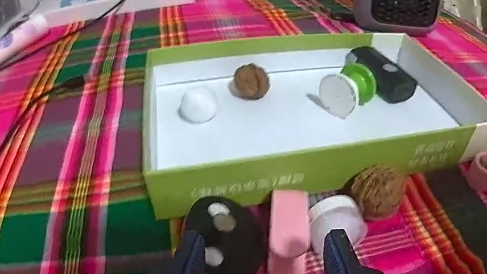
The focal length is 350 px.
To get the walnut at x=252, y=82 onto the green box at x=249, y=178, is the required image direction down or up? down
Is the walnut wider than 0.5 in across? yes
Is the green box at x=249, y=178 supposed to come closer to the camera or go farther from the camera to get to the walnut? farther
